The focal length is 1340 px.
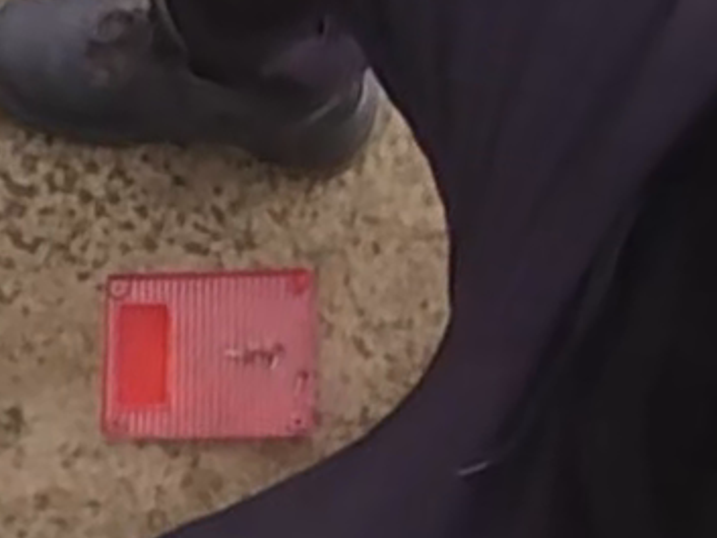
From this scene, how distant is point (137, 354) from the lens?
918 mm

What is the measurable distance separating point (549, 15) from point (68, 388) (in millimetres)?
506

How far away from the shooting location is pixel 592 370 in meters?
0.521

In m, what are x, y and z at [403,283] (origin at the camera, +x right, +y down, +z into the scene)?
(0.031, 0.010, 0.945)

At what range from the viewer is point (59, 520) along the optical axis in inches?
35.07

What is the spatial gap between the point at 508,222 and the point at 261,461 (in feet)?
1.301

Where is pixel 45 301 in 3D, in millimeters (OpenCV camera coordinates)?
(-223, 23, 938)

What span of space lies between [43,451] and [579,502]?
48.7 cm

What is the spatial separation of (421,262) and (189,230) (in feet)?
0.542

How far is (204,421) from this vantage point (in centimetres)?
90.8

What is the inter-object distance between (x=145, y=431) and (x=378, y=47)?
43.1cm

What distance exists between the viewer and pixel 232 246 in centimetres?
94.7

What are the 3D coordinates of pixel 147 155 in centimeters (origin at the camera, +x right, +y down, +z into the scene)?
(-15.3, -8.3, 96.7)

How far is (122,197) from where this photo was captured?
3.152ft

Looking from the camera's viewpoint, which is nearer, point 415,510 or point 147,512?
point 415,510

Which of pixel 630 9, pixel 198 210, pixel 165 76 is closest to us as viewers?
pixel 630 9

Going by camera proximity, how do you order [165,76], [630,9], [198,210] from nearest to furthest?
[630,9]
[165,76]
[198,210]

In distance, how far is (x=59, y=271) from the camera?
0.945 meters

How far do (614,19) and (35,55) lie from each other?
0.503 m

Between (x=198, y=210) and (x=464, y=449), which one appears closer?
(x=464, y=449)

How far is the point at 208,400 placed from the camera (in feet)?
2.993

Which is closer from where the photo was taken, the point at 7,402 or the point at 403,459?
the point at 403,459

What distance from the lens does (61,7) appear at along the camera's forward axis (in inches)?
36.93
